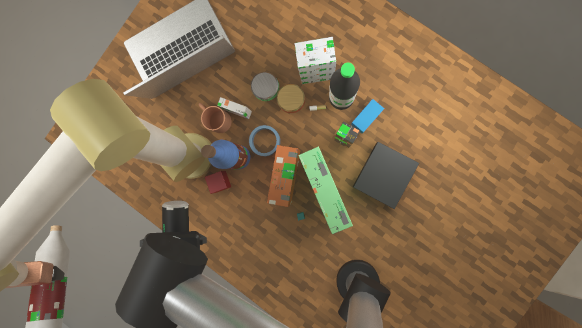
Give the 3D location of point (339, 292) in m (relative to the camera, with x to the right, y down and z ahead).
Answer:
(0.142, 0.376, 1.064)

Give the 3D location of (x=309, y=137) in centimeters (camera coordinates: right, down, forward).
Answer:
(5.7, -8.1, 111.7)

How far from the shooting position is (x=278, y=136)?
43.36 inches

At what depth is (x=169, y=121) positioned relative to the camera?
1.16 metres

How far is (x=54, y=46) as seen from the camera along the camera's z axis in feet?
6.68

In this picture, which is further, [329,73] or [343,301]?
[329,73]

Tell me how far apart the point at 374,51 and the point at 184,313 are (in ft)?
3.00

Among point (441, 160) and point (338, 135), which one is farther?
point (441, 160)

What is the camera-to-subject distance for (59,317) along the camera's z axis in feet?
3.41

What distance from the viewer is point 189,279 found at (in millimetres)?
504

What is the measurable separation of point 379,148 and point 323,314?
0.52 metres

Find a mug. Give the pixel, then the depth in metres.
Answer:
[215,118], 1.142 metres

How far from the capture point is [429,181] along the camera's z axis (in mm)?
1080

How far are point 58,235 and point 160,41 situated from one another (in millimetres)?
678

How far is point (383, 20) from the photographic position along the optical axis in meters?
1.10

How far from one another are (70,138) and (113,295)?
1665 millimetres

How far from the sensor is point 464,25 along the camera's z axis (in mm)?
1831

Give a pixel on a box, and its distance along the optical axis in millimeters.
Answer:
[386, 175], 1052 millimeters

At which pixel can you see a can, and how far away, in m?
[265, 86], 1.098 m

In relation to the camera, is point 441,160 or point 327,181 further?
point 441,160
